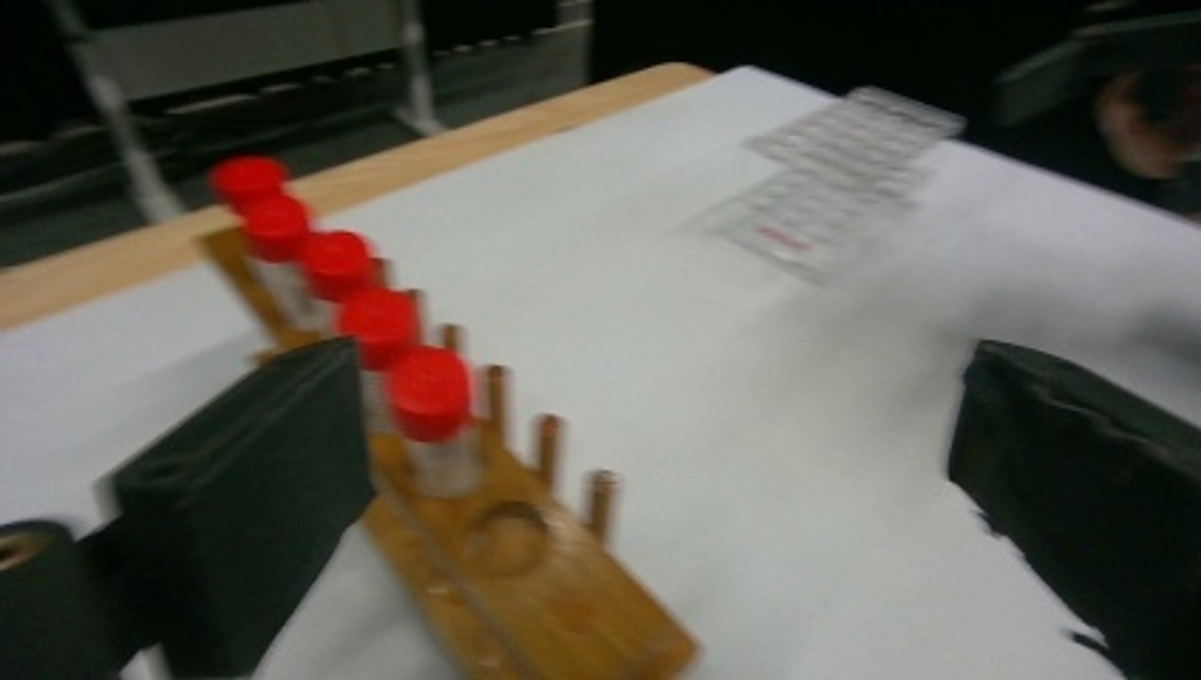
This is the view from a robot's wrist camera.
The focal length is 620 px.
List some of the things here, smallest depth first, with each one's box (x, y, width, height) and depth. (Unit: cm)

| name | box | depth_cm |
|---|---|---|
| red-capped vial | [385, 346, 99, 153] | 14.0 |
| wooden rack | [204, 230, 493, 450] | 15.7 |
| red-capped vial | [337, 286, 82, 148] | 16.0 |
| red-capped vial | [300, 230, 77, 104] | 17.3 |
| red-capped vial | [241, 196, 76, 133] | 18.4 |
| red-capped vial | [210, 156, 79, 56] | 20.0 |
| clear plastic tray | [705, 88, 258, 192] | 37.4 |

